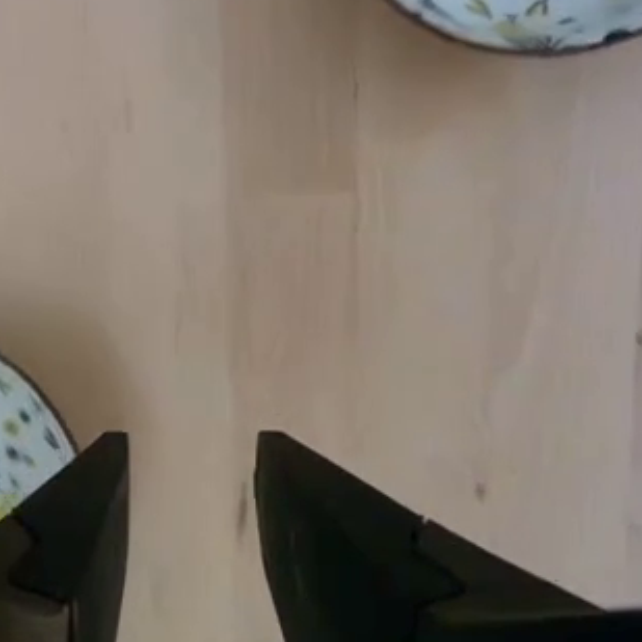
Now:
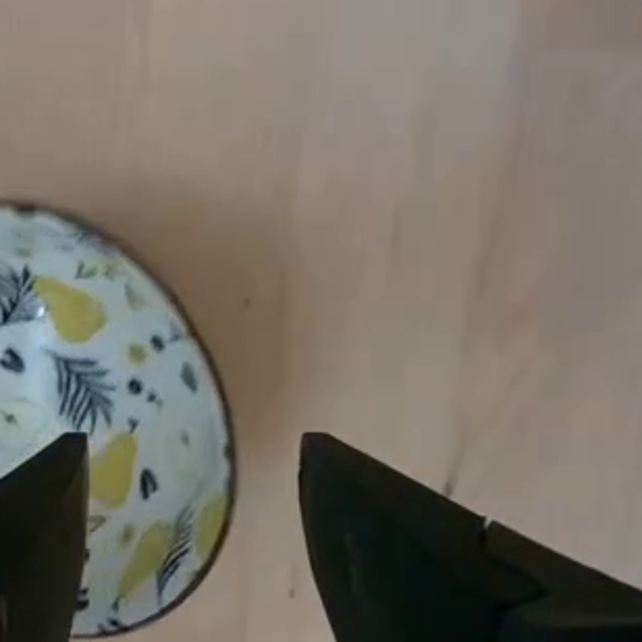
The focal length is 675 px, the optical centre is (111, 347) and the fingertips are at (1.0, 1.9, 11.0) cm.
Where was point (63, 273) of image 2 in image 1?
out of view
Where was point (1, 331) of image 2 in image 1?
out of view
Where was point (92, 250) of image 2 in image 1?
out of view
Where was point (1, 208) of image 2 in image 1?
out of view
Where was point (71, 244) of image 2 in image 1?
out of view
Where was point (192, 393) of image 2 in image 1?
[55, 450]
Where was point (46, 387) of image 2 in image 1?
out of view
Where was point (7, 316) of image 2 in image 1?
out of view
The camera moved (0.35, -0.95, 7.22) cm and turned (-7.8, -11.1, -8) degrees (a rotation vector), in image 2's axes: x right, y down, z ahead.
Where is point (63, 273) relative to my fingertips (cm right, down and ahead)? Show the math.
Match in image 1: out of view, so can't triangulate
Depth by eye: about 20.7 cm
Right of the camera = (x - centre x) * depth / focal length = (63 - 111) * 20.7 / 675 = -1.5 cm
Down from the camera = (y - centre y) * depth / focal length = (273 - 347) * 20.7 / 675 = -2.3 cm
Offset = (right, down, depth) - fingertips = (-1.5, -2.3, 20.7) - (1.0, 1.9, 11.0) = (-2.5, -4.2, 9.7) cm
If I closed now, would that point be between the fingertips? no
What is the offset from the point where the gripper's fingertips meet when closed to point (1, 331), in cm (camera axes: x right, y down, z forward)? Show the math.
Match in image 1: out of view, so can't triangulate
Depth by eye: about 22.4 cm
Right of the camera = (x - centre x) * depth / focal length = (1 - 111) * 22.4 / 675 = -3.7 cm
Down from the camera = (y - centre y) * depth / focal length = (331 - 347) * 22.4 / 675 = -0.5 cm
Offset = (right, down, depth) - fingertips = (-3.7, -0.5, 22.4) - (1.0, 1.9, 11.0) = (-4.7, -2.4, 11.4) cm
If I closed now, would that point be between the fingertips? no
